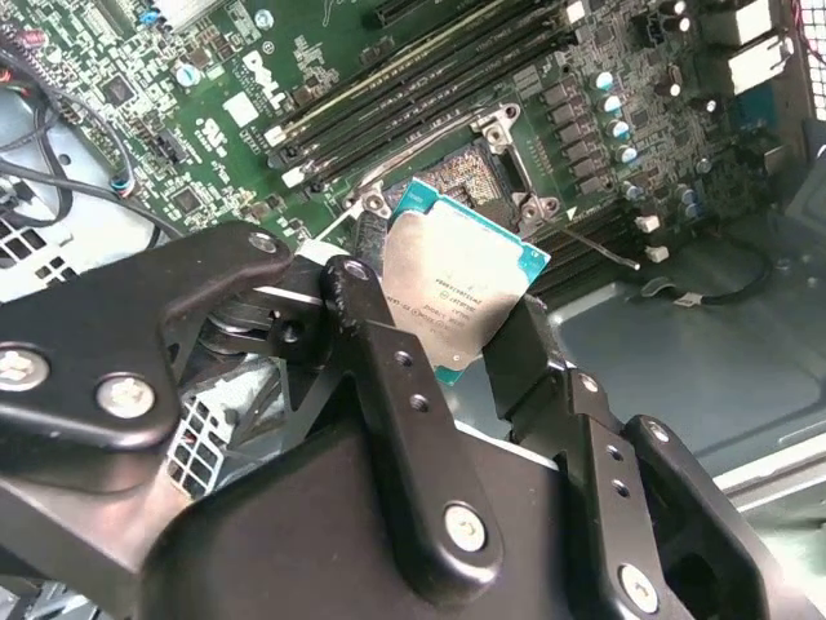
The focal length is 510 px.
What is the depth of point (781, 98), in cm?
24.3
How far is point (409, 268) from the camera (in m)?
0.140
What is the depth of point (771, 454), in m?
0.174
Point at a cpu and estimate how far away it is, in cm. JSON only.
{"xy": [463, 280], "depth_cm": 14.1}
